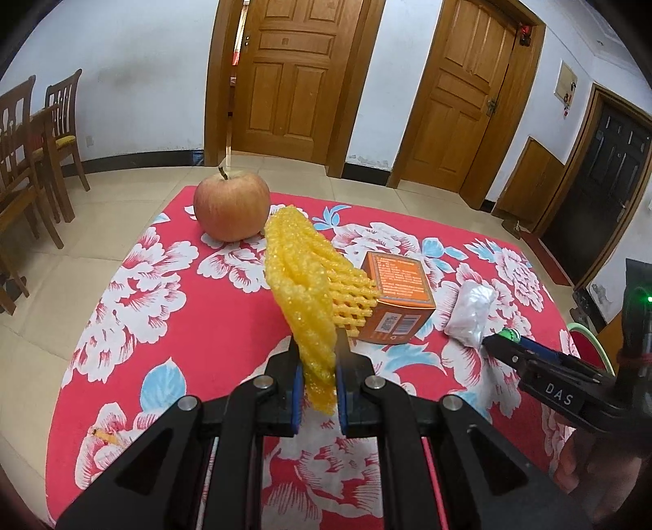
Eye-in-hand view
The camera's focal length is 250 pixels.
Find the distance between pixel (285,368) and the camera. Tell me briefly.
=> Looks like 0.084 m.
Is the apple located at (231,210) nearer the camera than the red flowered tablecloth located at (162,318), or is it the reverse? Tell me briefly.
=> The red flowered tablecloth, it seems.
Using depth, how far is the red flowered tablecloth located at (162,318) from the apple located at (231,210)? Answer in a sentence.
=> It comes to 0.099 m.
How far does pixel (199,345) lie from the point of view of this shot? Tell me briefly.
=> Roughly 0.146 m from the viewpoint.
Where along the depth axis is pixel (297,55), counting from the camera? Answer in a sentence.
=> The camera is 1.250 m from pixel (297,55).
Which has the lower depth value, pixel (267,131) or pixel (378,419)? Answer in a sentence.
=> Pixel (378,419) is the nearer one.
